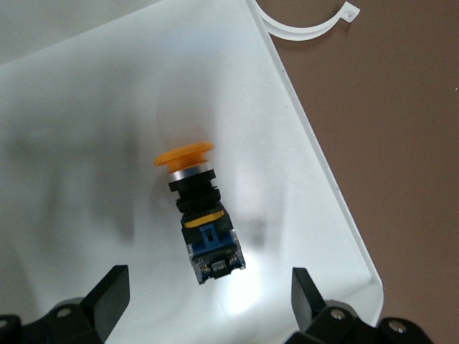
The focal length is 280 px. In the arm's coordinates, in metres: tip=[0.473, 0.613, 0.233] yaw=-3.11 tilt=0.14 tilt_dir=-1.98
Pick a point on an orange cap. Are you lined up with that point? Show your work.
Orange cap: at (190, 155)
Spot straight below the gripper: (212, 270)
Gap right in the picture ~ -0.013 m
Gap up in the picture ~ 0.070 m
Picture right, in the arm's axes = (cos(yaw), sin(yaw)) = (cos(-3.11), sin(-3.11)) = (-1.000, -0.032)
Picture up, in the arm's axes = (-sin(yaw), cos(yaw)) = (0.032, -1.000)
Move = gap right * picture right + gap up * picture up = -0.013 * (-1.000, -0.032) + 0.070 * (0.032, -1.000) = (0.015, -0.070) m
Target = tip + move = (0.473, 0.613) + (0.015, -0.070) = (0.488, 0.543) m
Distance to move = sqrt(0.015**2 + (-0.070)**2) = 0.072 m
Lined up (within 0.02 m)? 0.072 >= 0.02, so no
